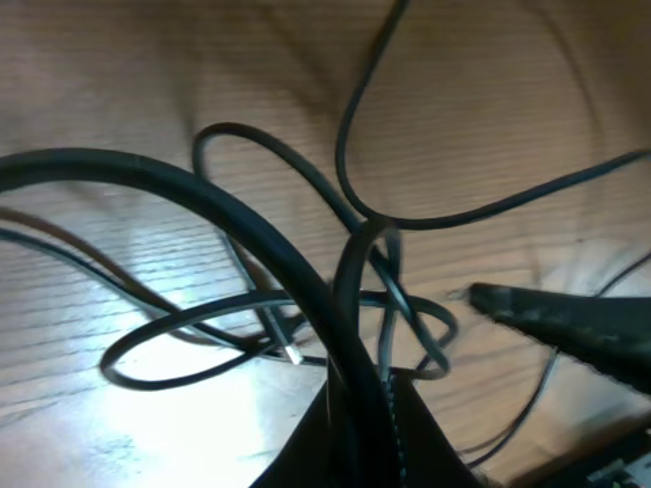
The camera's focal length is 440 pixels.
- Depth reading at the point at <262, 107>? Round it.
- 21 cm
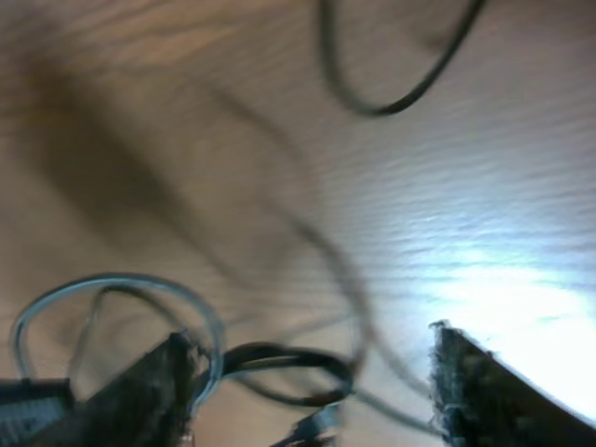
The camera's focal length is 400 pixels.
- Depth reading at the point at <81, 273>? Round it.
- 40 cm
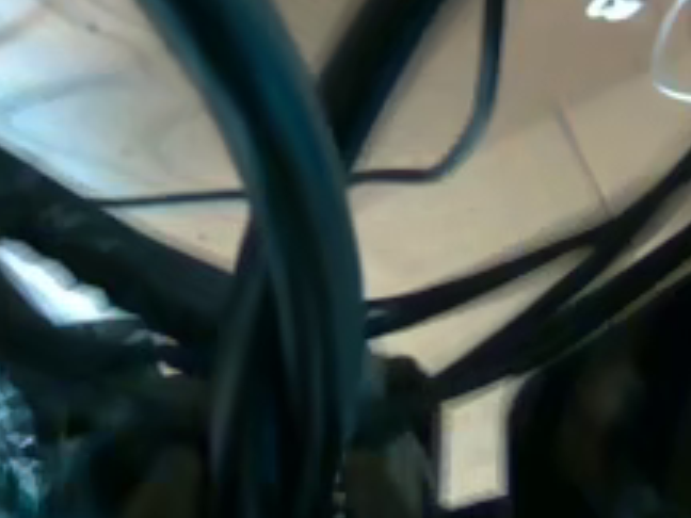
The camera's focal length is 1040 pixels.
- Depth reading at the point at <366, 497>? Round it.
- 8 cm
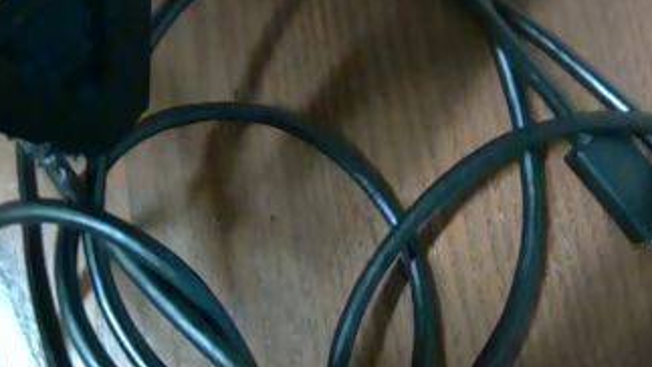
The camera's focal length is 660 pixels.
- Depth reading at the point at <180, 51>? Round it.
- 17 cm
